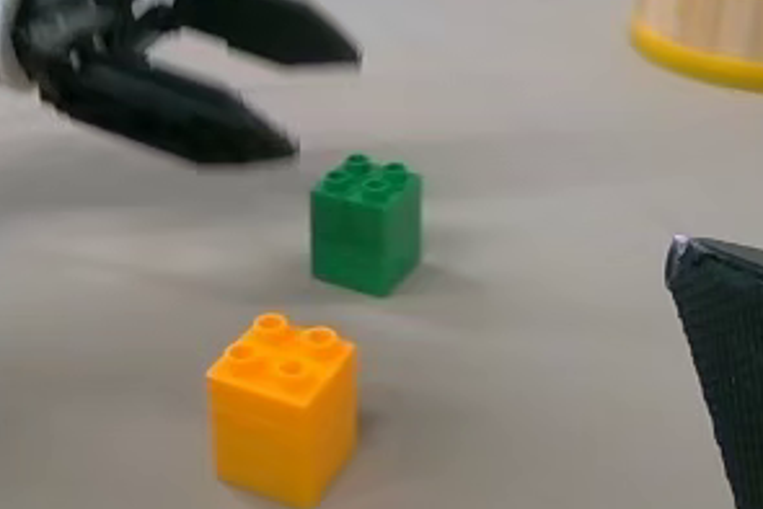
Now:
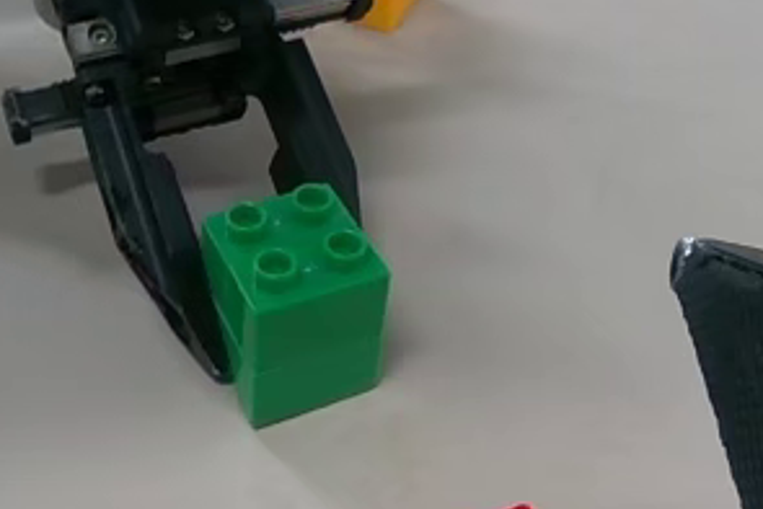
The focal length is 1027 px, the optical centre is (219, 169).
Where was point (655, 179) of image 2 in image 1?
out of view
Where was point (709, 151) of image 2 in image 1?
out of view
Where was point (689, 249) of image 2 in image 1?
on the gripper
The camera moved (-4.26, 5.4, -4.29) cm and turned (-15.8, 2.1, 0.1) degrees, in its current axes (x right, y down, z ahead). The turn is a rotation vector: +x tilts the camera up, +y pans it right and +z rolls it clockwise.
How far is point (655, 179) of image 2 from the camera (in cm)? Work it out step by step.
In image 1: out of view, so can't triangulate
Estimated depth: about 27.4 cm
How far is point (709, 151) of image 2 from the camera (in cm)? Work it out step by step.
In image 1: out of view, so can't triangulate
Estimated depth: about 28.3 cm
